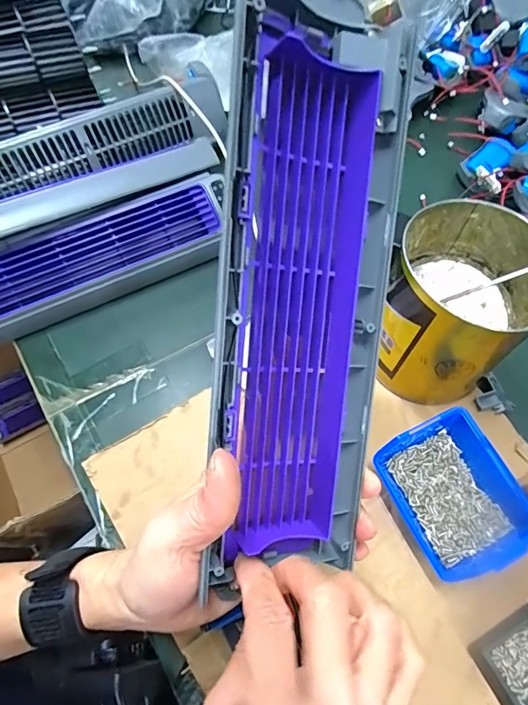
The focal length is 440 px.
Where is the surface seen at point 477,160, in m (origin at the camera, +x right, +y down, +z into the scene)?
(0.248, -0.220, 0.516)

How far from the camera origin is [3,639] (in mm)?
238

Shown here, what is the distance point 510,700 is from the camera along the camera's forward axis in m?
0.28

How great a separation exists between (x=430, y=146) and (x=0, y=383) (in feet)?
3.34

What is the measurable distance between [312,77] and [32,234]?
300 mm

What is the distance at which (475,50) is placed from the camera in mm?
588

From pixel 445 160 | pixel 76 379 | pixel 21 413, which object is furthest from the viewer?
pixel 21 413

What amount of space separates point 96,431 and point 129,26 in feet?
1.60

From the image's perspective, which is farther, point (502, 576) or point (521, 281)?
point (521, 281)

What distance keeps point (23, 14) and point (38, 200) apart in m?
0.19

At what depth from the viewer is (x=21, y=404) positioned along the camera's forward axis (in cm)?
103.6

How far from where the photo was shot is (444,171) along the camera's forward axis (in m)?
0.55

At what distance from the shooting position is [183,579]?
0.20m

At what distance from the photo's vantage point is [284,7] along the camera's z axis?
0.20 meters

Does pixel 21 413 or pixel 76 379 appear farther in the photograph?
pixel 21 413

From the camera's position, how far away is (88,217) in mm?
417

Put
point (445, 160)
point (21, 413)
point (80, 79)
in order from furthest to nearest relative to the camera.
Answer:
point (21, 413) > point (445, 160) > point (80, 79)

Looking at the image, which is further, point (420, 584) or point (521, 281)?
point (521, 281)

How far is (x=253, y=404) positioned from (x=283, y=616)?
0.10 m

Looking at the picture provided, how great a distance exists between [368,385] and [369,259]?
0.207 ft

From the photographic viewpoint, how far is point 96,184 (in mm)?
419

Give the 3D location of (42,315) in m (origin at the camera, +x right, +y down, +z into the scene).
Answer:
(-0.198, -0.032, 0.411)

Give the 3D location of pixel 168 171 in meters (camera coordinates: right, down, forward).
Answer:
(-0.089, -0.168, 0.436)
